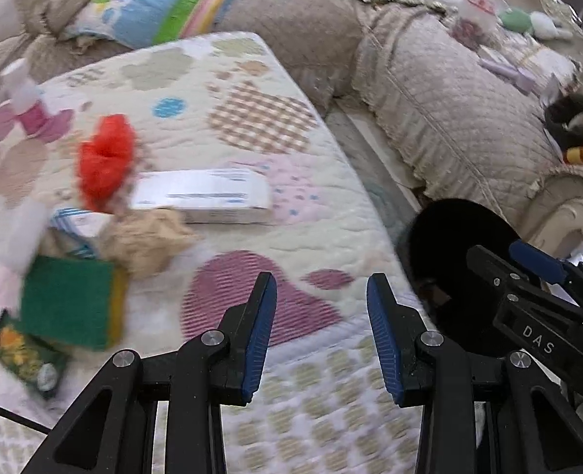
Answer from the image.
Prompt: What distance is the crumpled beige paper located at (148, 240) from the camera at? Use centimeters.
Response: 19.8 cm

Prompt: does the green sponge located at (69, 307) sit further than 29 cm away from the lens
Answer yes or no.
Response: no

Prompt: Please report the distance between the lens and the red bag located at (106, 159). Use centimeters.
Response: 23.1 cm

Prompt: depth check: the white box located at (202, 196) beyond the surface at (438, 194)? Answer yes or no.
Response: no

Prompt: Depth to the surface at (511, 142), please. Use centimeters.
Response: 57.7 cm

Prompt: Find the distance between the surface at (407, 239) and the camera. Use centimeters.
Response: 28.3 cm

